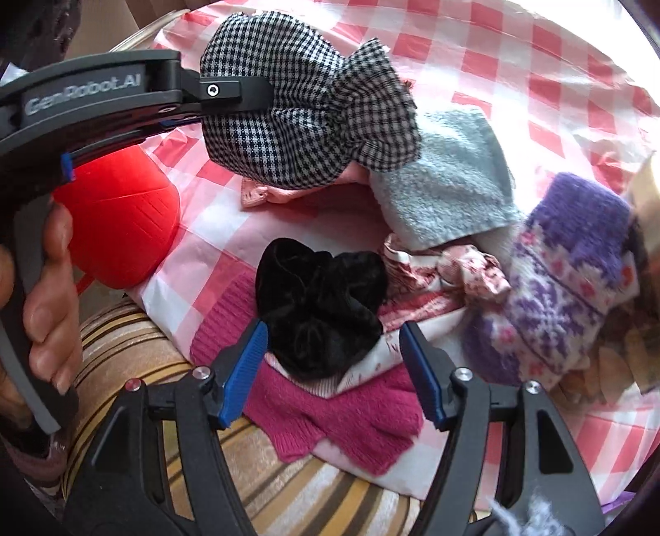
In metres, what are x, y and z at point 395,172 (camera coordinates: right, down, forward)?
(0.036, -0.049, 0.138)

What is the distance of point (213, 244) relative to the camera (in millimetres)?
199

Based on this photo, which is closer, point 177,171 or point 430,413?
point 430,413

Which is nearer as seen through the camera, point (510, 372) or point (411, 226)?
point (510, 372)

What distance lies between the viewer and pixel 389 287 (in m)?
0.149

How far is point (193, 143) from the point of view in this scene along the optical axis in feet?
0.924

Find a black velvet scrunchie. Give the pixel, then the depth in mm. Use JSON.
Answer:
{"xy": [322, 305], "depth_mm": 128}

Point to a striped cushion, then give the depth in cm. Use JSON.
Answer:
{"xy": [165, 371], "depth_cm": 14.4}

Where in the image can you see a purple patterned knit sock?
[565, 280]

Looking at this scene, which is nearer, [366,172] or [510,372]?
[510,372]

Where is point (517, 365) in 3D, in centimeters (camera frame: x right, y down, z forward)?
(9.3, 5.4, 9.5)

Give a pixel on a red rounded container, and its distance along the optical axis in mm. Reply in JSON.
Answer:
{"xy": [120, 215], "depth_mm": 145}

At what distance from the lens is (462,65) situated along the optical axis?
26.6 centimetres

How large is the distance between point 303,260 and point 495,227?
12.8 cm

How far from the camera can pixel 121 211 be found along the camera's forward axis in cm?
14.5

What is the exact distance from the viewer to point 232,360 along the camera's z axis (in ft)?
0.272

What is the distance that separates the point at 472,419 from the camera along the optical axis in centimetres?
5.2

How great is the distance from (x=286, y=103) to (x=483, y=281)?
0.448ft

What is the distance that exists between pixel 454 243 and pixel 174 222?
0.240 meters

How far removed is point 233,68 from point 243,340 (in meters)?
0.127

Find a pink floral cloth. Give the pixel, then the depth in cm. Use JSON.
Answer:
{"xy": [454, 268], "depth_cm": 13.8}

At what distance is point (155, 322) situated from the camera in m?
0.179
